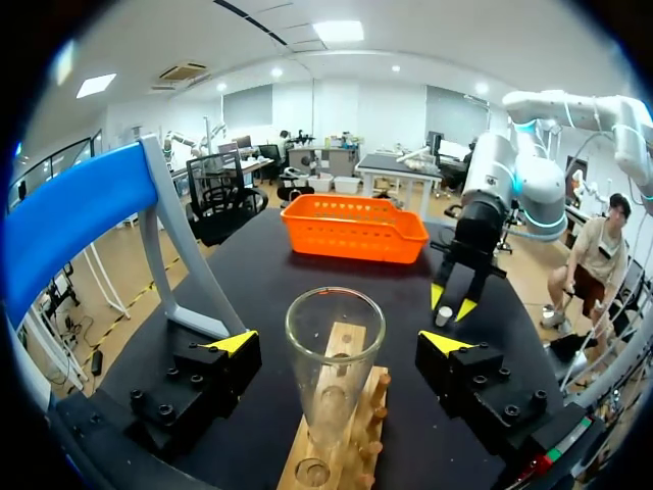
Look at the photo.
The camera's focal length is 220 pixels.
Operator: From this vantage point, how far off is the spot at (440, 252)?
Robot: The spot at (440, 252) sits 0.48 meters from the camera.
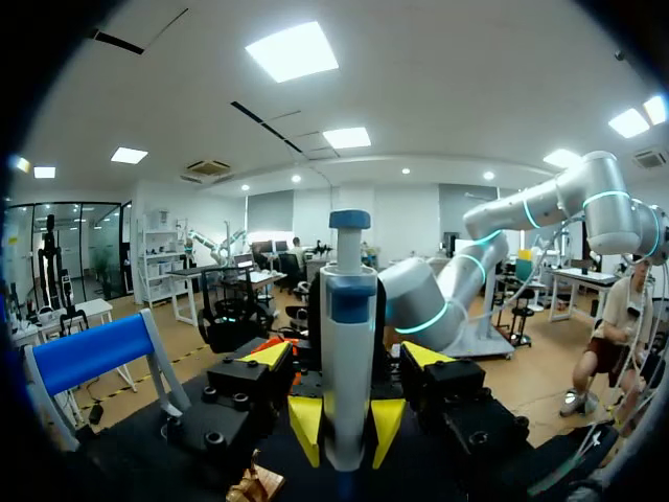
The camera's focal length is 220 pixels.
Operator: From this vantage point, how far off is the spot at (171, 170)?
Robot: The spot at (171, 170) sits 2.97 meters from the camera.
